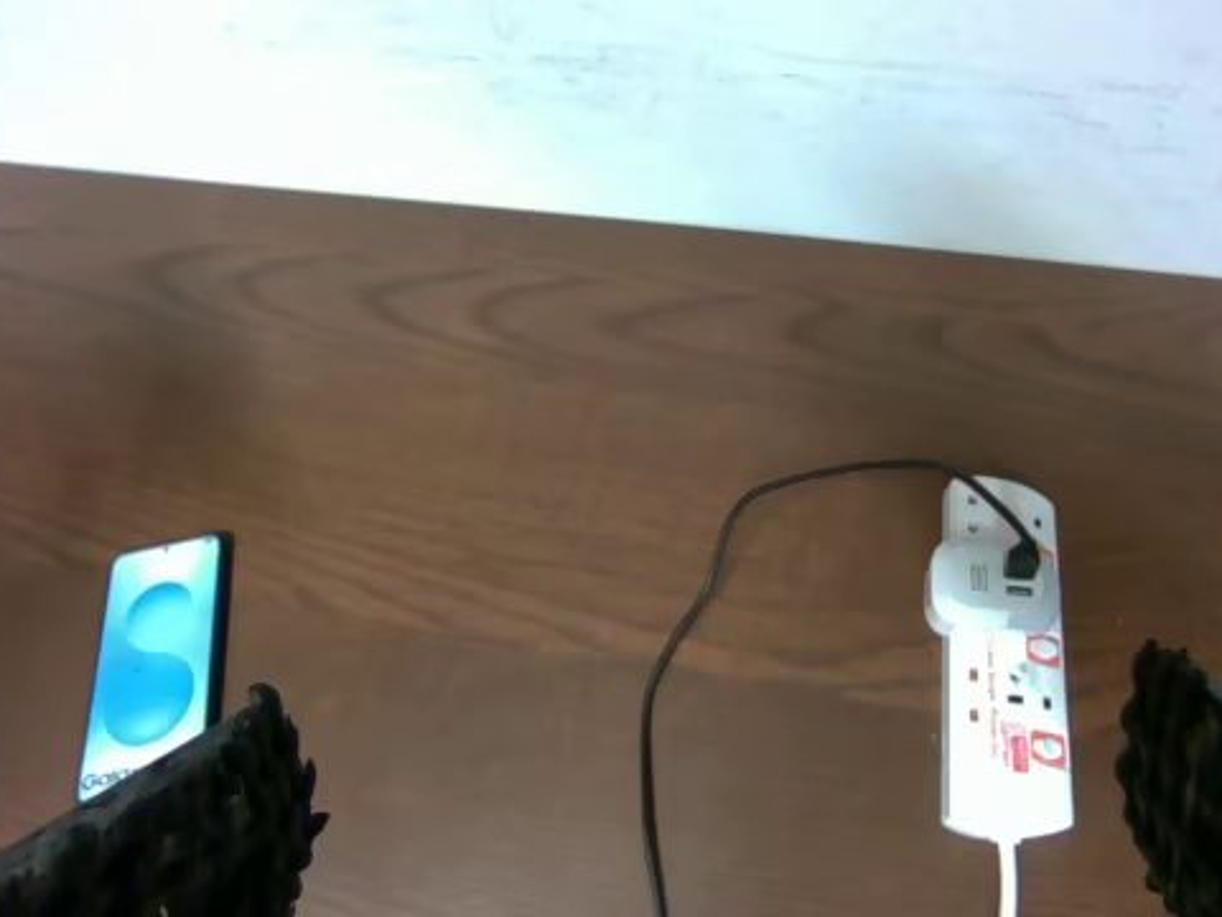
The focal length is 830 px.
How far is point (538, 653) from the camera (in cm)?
50.5
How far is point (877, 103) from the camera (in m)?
0.54
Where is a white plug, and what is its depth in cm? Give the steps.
Location: (994, 612)
Edge pixels: (943, 698), (1065, 690)
Size in the image = √((1065 - 943)² + (698 - 690)²) = 122 px
Physical size ≈ 6.9 cm
Depth = focal length · physical size / size in the image = 830 · 6.9 / 122 = 46.9 cm
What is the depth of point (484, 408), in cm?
59.3
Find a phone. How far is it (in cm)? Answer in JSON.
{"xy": [164, 648], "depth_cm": 50.7}
